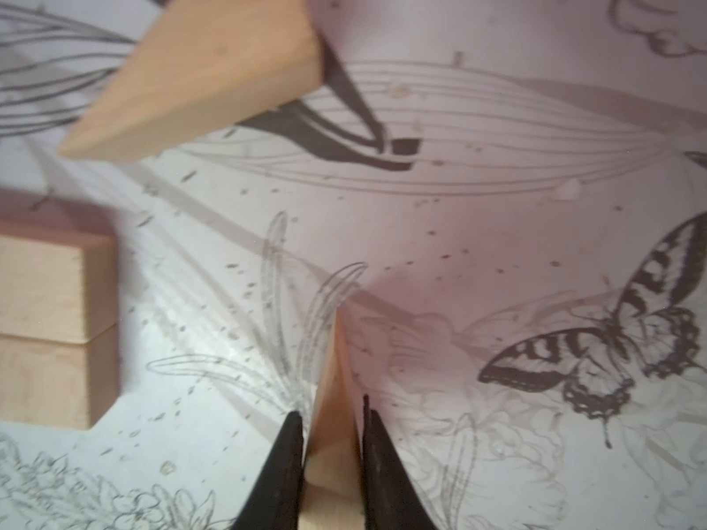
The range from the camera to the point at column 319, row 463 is 7.9 cm.
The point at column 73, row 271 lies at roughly 7.8 cm from the camera.
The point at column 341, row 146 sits 9.1 cm from the camera.
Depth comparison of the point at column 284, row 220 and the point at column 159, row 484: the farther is the point at column 159, row 484.
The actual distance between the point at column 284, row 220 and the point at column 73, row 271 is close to 6.1 cm.
